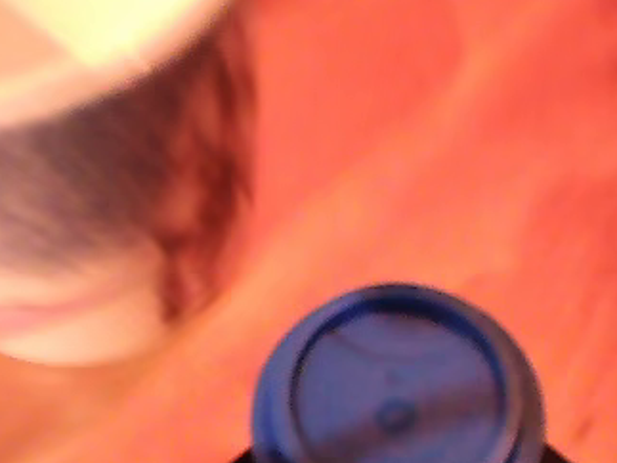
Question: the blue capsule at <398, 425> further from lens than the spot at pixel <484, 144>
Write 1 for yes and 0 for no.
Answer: 0

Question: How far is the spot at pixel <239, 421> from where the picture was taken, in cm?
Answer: 16.9cm.

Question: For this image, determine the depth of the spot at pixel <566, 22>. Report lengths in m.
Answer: 0.225m.

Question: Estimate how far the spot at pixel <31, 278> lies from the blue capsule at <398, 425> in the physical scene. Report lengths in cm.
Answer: 6.8cm.

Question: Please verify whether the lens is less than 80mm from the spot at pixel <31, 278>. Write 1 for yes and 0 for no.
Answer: 0

